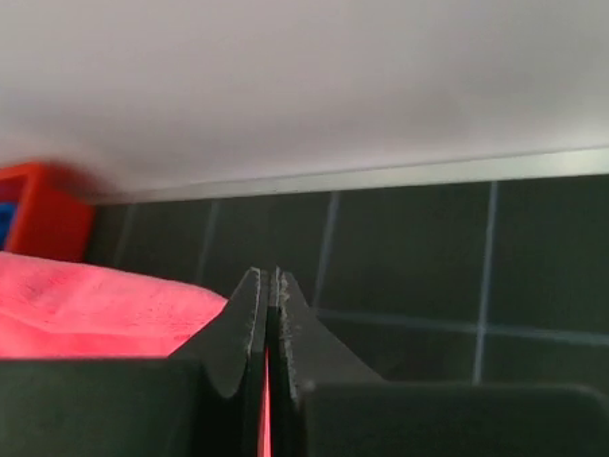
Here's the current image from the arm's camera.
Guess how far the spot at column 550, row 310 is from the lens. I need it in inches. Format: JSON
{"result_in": 10.5}
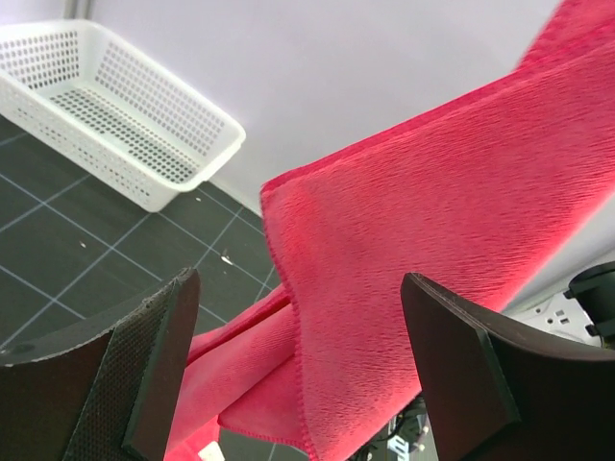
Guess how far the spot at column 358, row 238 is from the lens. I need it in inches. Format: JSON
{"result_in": 7.0}
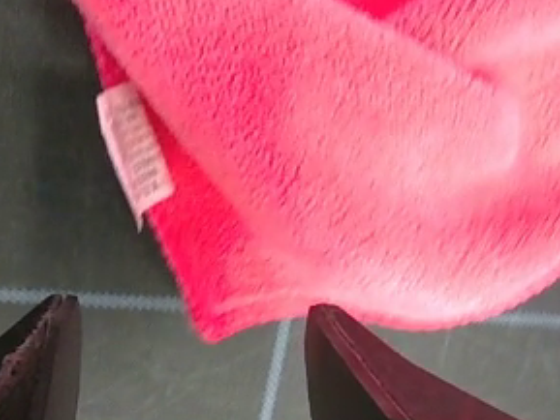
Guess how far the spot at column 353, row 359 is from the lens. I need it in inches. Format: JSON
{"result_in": 4.5}
